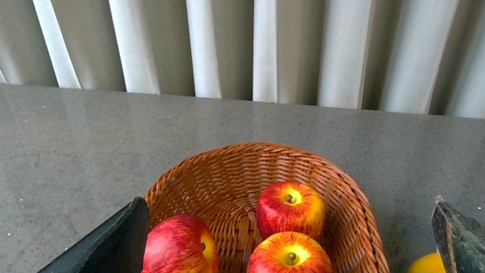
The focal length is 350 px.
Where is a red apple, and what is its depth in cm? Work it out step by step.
Position in the image: (289, 205)
Endpoints: (256, 209), (324, 211)
Apparent span = √((324 − 256)² + (211 − 209)²) = 68 px
Real span ≈ 6.7 cm
Distance = focal length × real span / apparent span = 350 × 6.7 / 68 = 34.5 cm
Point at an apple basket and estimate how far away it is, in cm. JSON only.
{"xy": [217, 184], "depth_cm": 43.6}
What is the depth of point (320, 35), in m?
0.64
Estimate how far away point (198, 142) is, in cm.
57.7
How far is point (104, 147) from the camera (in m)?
0.56
